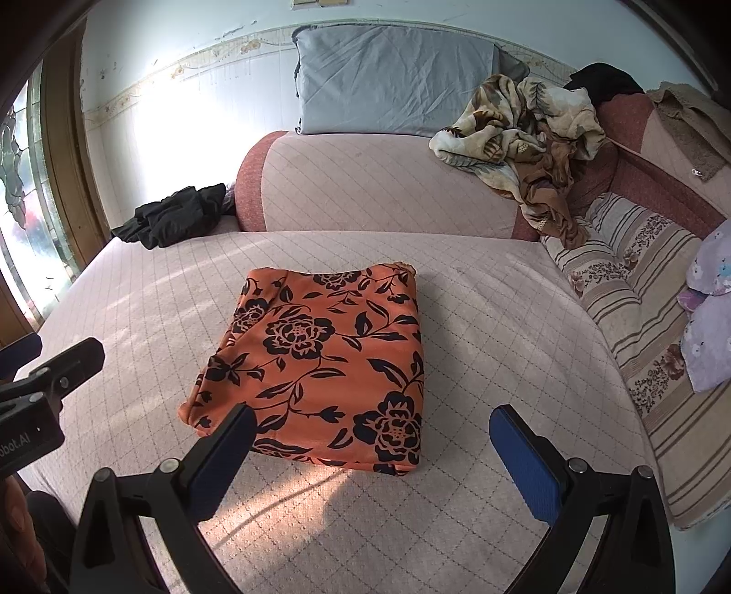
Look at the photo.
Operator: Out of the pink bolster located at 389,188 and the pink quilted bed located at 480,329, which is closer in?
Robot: The pink quilted bed.
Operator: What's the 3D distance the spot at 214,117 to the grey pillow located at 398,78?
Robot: 646 mm.
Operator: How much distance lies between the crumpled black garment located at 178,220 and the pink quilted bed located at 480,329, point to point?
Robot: 747 mm.
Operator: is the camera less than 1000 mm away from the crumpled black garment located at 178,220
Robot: Yes.
